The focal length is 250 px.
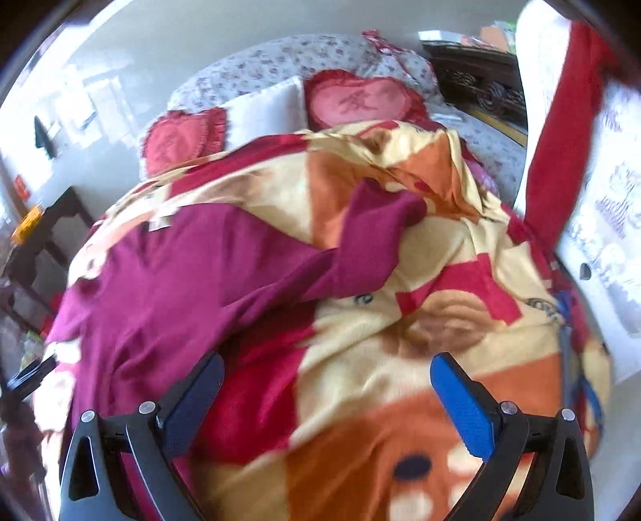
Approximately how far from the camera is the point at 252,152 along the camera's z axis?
454 millimetres

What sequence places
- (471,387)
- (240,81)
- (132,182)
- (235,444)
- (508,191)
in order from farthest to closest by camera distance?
(132,182), (240,81), (508,191), (235,444), (471,387)

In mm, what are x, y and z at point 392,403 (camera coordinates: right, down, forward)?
(58, 98, 182)

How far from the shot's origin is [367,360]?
0.674 ft

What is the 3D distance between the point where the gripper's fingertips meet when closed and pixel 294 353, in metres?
0.095

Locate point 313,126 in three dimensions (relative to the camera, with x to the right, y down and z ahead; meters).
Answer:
(-0.032, -0.550, 0.731)

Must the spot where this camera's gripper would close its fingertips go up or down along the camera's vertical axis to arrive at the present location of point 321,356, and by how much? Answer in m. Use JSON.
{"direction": "down", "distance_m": 0.025}

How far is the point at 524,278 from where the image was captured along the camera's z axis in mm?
197

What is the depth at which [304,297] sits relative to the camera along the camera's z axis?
214mm

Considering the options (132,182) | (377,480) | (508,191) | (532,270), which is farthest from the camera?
(132,182)

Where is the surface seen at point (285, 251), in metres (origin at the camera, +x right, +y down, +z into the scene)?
(-0.041, -0.037, 0.276)

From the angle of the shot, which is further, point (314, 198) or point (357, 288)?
point (314, 198)

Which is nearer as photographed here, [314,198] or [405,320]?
[405,320]

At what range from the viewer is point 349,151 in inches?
17.23

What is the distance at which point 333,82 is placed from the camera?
0.669 meters

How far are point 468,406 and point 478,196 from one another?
38.1cm

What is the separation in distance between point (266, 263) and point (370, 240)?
4.62 inches

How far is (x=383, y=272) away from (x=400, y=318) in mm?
54

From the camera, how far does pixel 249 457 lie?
16.2cm

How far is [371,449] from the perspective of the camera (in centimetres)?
16.4

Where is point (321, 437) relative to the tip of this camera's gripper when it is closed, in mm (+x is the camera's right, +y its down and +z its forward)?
(-2, 87, 44)

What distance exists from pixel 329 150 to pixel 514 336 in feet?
1.365

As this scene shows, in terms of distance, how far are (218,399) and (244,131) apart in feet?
2.535

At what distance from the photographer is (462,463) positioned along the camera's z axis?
0.135 metres

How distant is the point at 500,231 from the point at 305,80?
842 millimetres

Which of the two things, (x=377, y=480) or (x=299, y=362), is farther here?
(x=299, y=362)

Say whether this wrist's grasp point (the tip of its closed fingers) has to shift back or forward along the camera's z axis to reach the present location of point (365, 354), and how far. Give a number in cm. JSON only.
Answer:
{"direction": "forward", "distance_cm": 7.7}
